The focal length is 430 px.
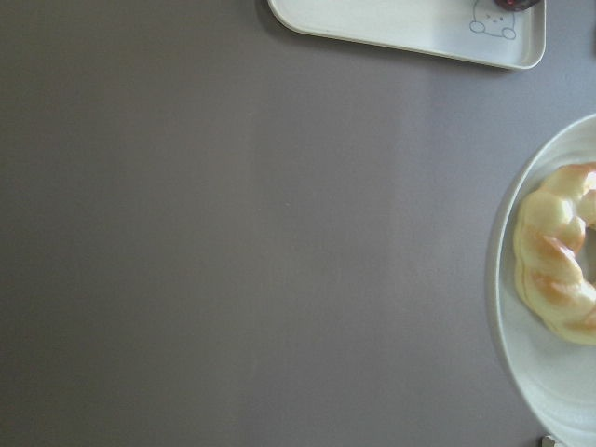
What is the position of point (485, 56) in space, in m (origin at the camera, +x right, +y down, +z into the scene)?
(0.192, -0.174, 0.444)

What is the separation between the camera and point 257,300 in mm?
371

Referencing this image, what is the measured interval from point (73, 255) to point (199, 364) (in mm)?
131

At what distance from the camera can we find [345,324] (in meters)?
0.395

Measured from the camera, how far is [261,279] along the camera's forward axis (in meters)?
0.372

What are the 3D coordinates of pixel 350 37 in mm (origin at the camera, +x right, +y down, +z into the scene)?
(47, -171, 393)

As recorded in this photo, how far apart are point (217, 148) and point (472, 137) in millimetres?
258

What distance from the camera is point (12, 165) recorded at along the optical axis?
0.317 metres

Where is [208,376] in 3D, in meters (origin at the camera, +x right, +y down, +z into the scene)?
(-0.075, 0.124, 0.358)

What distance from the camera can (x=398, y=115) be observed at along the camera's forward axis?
0.415 metres

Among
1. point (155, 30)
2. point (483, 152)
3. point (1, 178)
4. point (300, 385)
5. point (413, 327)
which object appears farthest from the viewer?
point (483, 152)

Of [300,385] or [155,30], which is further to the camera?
[300,385]

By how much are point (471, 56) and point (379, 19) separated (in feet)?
0.348

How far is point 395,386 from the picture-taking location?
0.410 m

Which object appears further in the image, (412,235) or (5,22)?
(412,235)

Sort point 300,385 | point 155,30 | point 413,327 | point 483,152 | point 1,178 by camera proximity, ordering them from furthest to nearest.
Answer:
point 483,152, point 413,327, point 300,385, point 155,30, point 1,178

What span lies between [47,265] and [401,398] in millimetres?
328

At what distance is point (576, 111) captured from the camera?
484 mm

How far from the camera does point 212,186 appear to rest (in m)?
0.360

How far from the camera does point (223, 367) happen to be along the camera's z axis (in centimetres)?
36.2

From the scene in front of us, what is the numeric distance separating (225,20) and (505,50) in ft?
0.953

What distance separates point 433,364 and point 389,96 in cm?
26.3

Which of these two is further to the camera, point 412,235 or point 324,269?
point 412,235
